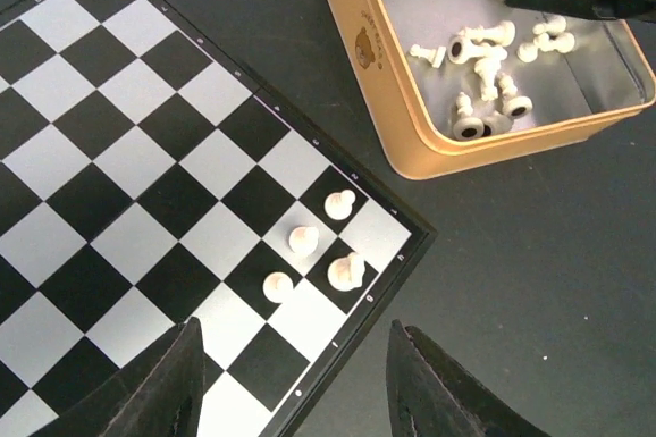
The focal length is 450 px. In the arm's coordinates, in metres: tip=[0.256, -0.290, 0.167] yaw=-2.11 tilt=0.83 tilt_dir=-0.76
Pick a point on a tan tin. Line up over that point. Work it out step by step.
Tan tin: at (367, 40)
Where the gripper would land: (235, 354)
Gap right in the picture ≈ 0.073 m
Gap up in the picture ≈ 0.192 m
Picture right, in the arm's axes = (cos(yaw), sin(yaw)) = (cos(-2.11), sin(-2.11)) = (-0.513, -0.858)
Picture up, in the arm's axes = (-sin(yaw), cos(yaw)) = (0.858, -0.513)
Move = gap right × picture right + gap up × picture up = 0.073 × (-0.513, -0.858) + 0.192 × (0.858, -0.513) = (0.127, -0.161) m
Goal = tip + move = (0.256, -0.290) + (0.127, -0.161) = (0.383, -0.451) m
Length of the move = √(0.127² + (-0.161)²) = 0.205 m
Lined up already (within 0.02 m)? 0.205 ≥ 0.02, so no
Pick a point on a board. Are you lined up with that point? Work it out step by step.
Board: at (100, 169)
Where the gripper would land: (235, 354)
Gap right in the picture ≈ -0.078 m
Gap up in the picture ≈ 0.093 m
Picture right, in the arm's axes = (cos(yaw), sin(yaw)) = (cos(-2.11), sin(-2.11)) = (-0.513, -0.858)
Picture up, in the arm's axes = (-sin(yaw), cos(yaw)) = (0.858, -0.513)
Move = gap right × picture right + gap up × picture up = -0.078 × (-0.513, -0.858) + 0.093 × (0.858, -0.513) = (0.120, 0.019) m
Goal = tip + move = (0.256, -0.290) + (0.120, 0.019) = (0.376, -0.271) m
Length of the move = √(0.120² + 0.019²) = 0.121 m
Lined up (within 0.02 m)? 0.121 ≥ 0.02, so no
